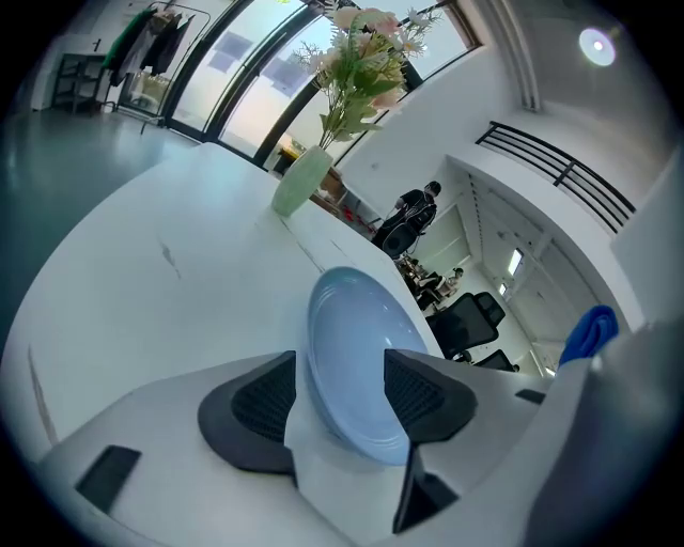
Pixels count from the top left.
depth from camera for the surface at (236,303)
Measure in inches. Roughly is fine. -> Depth: 5 in.
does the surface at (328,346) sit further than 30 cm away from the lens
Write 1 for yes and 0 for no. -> 0
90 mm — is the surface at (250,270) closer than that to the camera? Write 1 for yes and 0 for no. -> 0
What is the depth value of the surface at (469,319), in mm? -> 1214 mm.
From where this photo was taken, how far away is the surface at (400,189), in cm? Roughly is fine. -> It's about 246 cm away.
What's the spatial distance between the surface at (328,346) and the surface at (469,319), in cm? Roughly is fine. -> ~161 cm
